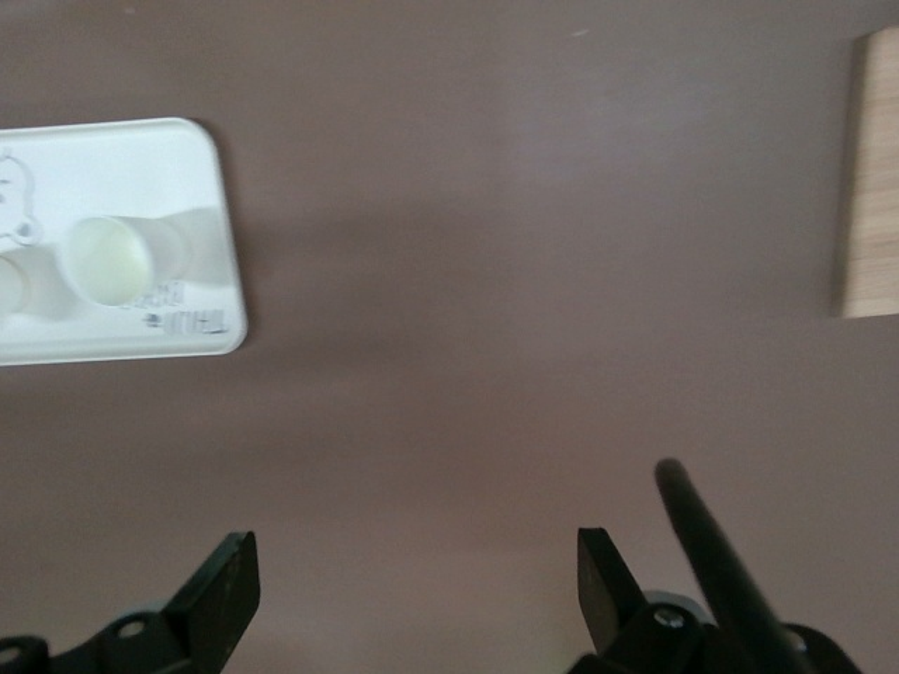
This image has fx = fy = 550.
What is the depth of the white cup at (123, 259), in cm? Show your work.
True size ~ 7.4 cm
Edges: (123, 216), (123, 304)
Size in the image = 304 - 216 = 88 px
Distance from the camera = focal length * true size / size in the image = 550 * 7.4 / 88 = 46.2 cm
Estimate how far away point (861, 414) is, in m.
0.535
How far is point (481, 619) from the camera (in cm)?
62.9
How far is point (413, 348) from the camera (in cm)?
53.8
